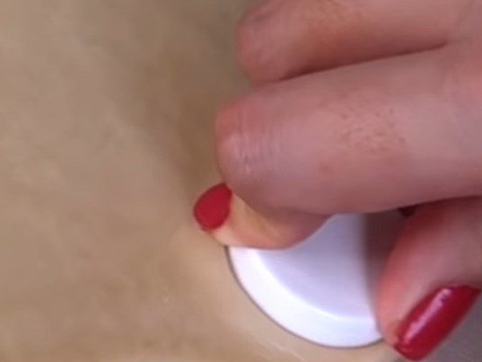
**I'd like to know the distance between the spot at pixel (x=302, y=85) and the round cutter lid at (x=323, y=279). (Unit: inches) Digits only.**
1.9

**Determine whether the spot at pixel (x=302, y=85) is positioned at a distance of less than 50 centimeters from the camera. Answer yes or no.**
Yes.

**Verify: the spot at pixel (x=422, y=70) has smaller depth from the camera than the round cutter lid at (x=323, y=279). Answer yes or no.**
Yes.

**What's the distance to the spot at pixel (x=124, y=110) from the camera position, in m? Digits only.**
0.331

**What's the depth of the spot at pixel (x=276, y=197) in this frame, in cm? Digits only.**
28.5

